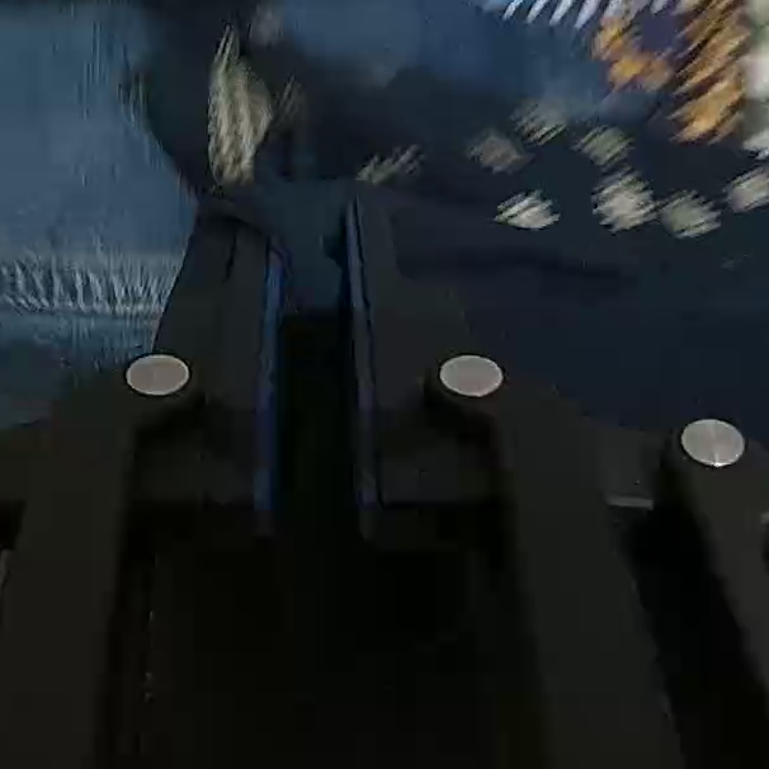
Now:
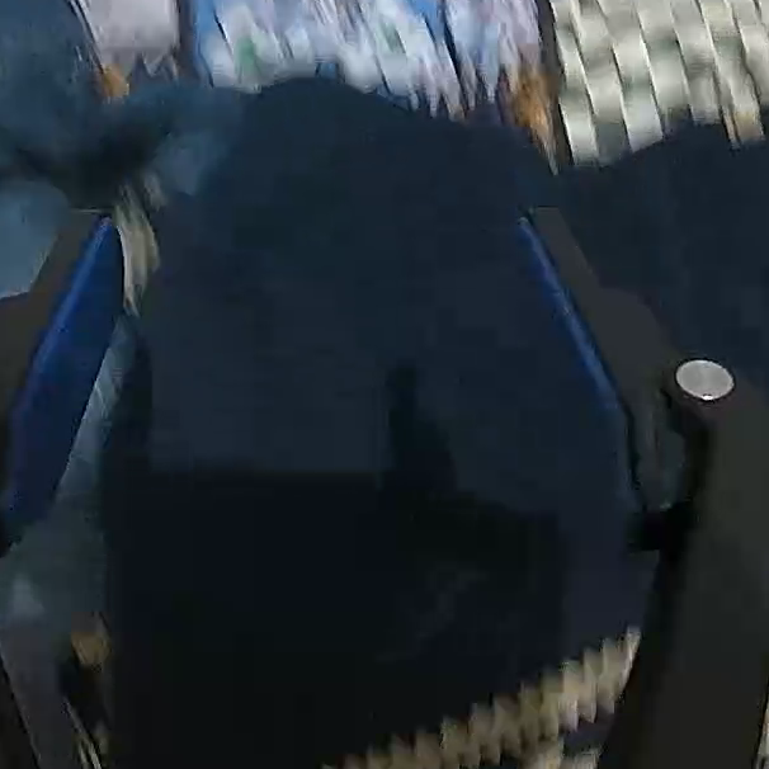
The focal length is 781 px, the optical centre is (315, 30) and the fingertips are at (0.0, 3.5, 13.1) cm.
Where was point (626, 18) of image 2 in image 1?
out of view
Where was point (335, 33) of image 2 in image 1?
out of view
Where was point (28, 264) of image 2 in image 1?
[94, 108]
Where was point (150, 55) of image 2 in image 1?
out of view
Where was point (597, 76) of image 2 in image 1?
out of view
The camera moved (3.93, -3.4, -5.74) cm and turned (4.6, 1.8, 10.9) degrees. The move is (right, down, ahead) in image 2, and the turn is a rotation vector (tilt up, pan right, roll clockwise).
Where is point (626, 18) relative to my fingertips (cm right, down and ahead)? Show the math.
Match in image 1: out of view, so can't triangulate
Estimated depth ≈ 30.5 cm
Right of the camera ≈ 12.8 cm
Down from the camera ≈ -0.5 cm
From the fingertips = (right, down, depth) - fingertips = (12.8, -0.5, 30.5) - (0.0, 3.5, 13.1) = (12.8, -4.0, 17.4) cm
If I closed now, would that point be between the fingertips? no
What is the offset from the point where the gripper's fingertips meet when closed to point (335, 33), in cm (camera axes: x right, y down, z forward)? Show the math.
Match in image 1: out of view, so can't triangulate
Estimated depth ≈ 33.4 cm
Right of the camera = (x - centre x) · depth / focal length = (335 - 315) · 33.4 / 781 = 0.9 cm
Down from the camera = (y - centre y) · depth / focal length = (33 - 30) · 33.4 / 781 = 0.1 cm
From the fingertips = (right, down, depth) - fingertips = (0.9, 0.1, 33.4) - (0.0, 3.5, 13.1) = (0.9, -3.4, 20.3) cm
If I closed now, would that point be between the fingertips? no
